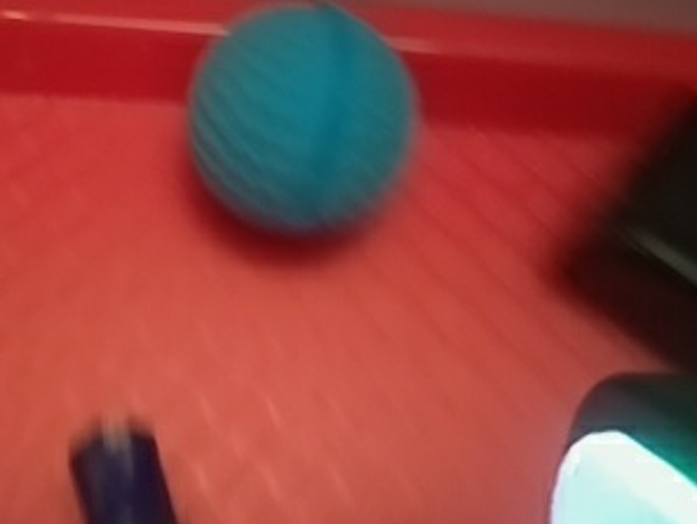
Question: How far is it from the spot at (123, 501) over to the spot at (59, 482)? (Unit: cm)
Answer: 1.3 cm

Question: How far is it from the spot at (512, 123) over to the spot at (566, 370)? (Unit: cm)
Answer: 6.1 cm

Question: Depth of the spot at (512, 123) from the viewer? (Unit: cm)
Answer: 19.8 cm

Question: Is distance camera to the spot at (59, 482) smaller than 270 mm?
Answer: yep

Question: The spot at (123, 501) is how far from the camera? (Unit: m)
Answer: 0.144 m

